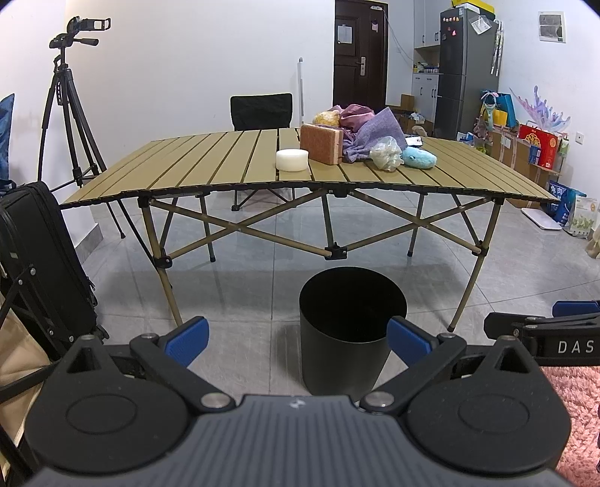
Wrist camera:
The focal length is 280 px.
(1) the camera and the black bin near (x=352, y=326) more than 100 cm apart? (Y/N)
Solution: N
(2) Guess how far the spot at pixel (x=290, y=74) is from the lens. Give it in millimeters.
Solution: Around 1766 mm
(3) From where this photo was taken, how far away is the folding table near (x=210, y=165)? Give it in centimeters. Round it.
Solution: Around 55 cm
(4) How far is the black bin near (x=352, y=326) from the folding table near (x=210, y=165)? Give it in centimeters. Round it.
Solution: Around 53 cm
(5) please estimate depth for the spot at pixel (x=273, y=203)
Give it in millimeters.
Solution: Around 1575 mm
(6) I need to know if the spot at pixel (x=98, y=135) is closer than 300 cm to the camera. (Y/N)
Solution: Y
